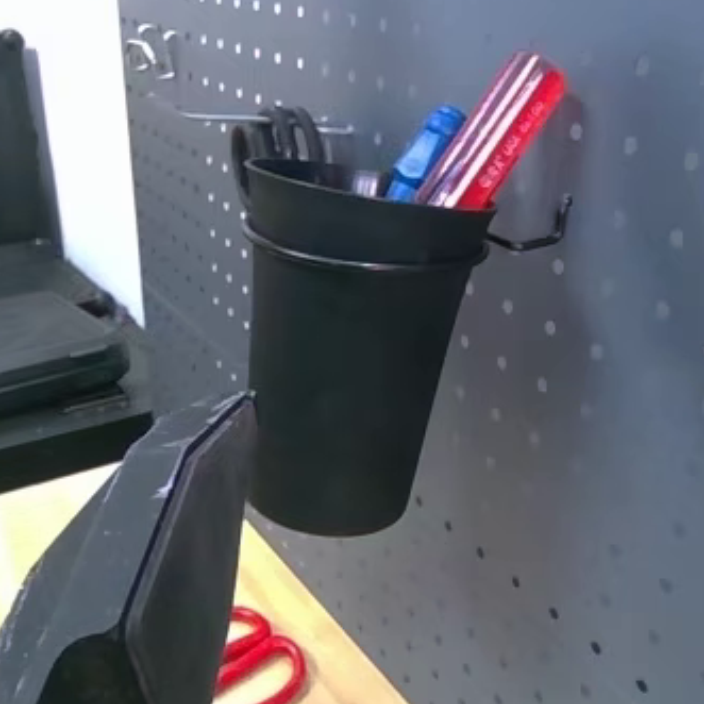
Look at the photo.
If the picture were flipped upside down, would the scissors be above the black cup?

yes

Of the black cup and the scissors, is the scissors the one that isn't nearer the camera?

yes

